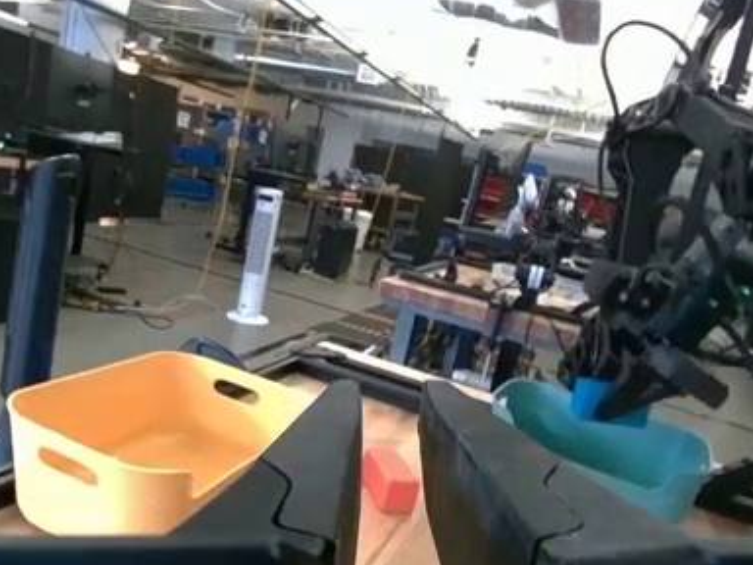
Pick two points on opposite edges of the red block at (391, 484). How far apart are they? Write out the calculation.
True size ≈ 5.7 cm
Endpoints: (391, 450), (391, 513)
Size in pixels = 513 − 450 = 63 px
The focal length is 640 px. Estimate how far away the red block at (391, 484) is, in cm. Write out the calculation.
Distance from the camera = focal length × true size ÷ size in pixels = 640 × 5.7 ÷ 63 = 57.9 cm
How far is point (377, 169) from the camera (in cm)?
546.7
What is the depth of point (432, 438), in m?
0.094
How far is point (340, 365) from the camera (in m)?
0.874
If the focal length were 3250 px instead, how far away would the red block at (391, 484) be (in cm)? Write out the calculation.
Distance from the camera = focal length × true size ÷ size in pixels = 3250 × 5.7 ÷ 63 = 294.0 cm
